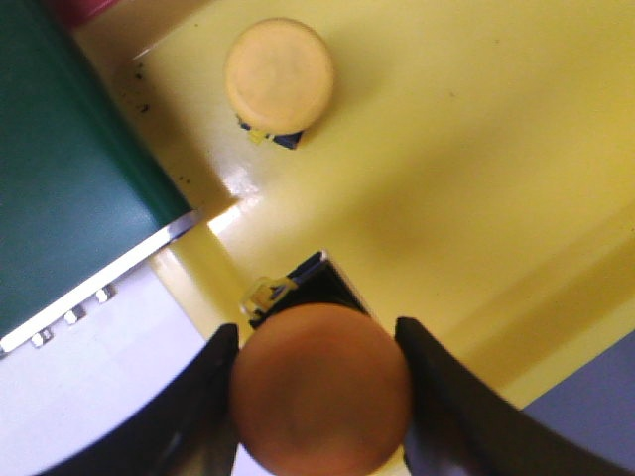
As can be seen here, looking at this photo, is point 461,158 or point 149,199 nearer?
point 149,199

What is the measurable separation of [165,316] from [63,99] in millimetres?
120

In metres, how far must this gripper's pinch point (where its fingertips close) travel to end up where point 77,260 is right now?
0.106

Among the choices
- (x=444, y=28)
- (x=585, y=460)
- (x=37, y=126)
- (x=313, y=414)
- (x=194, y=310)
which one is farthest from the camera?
(x=444, y=28)

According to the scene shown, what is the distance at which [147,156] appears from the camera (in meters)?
0.182

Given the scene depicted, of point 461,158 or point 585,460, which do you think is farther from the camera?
point 461,158

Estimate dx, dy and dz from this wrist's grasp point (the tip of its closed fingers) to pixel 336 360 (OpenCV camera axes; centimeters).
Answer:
(0.1, -0.6, -2.3)

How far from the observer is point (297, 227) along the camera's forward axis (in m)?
0.246

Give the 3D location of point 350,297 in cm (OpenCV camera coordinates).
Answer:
(1.0, 2.0, 13.3)

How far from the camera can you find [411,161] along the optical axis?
24.5 cm

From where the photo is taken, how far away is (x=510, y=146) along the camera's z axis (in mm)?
247

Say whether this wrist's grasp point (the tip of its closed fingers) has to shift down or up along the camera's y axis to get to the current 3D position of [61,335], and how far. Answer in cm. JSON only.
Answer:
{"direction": "down", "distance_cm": 2.3}

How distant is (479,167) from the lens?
0.247 meters

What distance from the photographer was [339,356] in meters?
0.094

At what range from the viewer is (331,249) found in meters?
0.247

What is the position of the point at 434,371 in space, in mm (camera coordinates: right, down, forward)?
(21, 26, 88)

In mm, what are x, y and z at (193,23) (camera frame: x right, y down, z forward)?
(-58, -97, 236)

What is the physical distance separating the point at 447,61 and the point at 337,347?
0.627ft

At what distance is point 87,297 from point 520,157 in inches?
8.13

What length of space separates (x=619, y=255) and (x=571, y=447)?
21.6 cm

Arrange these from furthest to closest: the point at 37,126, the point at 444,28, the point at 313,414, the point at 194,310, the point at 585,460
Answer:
the point at 444,28
the point at 194,310
the point at 37,126
the point at 313,414
the point at 585,460

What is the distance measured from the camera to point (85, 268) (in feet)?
0.571

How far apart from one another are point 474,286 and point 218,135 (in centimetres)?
15.0

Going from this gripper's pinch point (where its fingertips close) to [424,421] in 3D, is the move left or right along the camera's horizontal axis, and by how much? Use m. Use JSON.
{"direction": "right", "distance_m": 0.017}

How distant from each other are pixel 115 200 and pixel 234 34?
110mm

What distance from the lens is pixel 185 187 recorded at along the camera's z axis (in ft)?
0.791

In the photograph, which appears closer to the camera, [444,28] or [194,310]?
[194,310]
